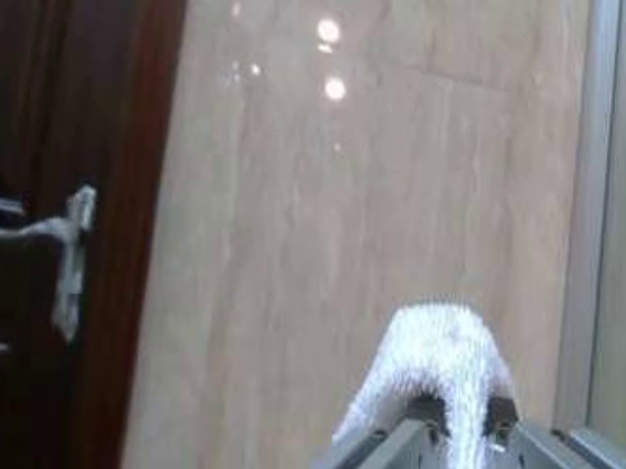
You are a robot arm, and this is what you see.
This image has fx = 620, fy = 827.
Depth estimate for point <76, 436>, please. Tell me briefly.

Around 73.8 centimeters.

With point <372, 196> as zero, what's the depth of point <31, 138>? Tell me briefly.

by 12.6 centimeters

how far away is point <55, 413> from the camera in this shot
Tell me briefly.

Close to 85.6 centimeters.

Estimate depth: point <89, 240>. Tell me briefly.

85.2 centimeters.

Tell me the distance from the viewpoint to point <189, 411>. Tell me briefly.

74.8 centimeters or so.

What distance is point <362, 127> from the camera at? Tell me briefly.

Depth: 75.9 centimeters.

